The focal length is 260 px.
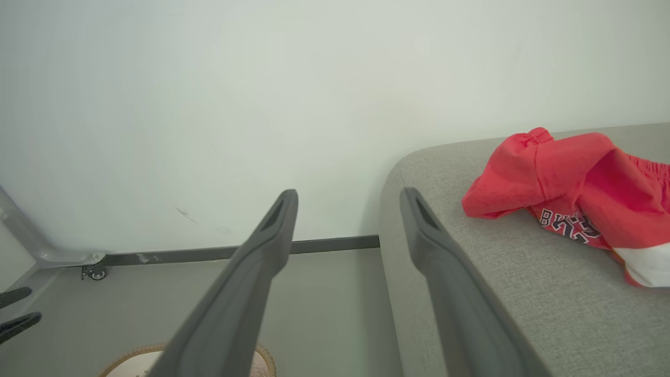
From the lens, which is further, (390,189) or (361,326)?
(361,326)

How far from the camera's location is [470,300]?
0.061 meters

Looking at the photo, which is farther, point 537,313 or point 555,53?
point 555,53

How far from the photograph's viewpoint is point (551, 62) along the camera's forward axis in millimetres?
438

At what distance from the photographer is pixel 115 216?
2.261ft

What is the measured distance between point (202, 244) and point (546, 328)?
776mm

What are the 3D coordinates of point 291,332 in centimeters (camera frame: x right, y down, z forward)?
(-9.6, 31.9, 56.8)

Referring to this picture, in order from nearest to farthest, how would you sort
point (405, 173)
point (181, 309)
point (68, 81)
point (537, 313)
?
point (537, 313)
point (405, 173)
point (68, 81)
point (181, 309)

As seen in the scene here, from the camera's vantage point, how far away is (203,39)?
0.447 meters

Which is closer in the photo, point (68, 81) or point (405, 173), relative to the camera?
point (405, 173)

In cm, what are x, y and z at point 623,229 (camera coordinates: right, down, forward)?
(21.5, 3.1, 18.5)

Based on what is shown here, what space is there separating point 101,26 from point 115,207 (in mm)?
445

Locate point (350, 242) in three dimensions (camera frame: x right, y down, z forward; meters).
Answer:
(0.044, 0.152, 0.723)

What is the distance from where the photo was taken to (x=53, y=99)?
51.6 cm

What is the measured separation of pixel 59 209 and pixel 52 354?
0.364m

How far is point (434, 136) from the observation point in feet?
1.746

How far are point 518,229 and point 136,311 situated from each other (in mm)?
848

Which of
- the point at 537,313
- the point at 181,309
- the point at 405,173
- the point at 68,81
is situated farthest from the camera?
the point at 181,309

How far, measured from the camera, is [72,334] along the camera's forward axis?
61.0 cm

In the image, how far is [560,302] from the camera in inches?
7.88

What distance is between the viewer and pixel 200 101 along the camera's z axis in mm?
511

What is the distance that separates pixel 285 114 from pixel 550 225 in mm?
450

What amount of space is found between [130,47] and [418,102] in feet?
1.775
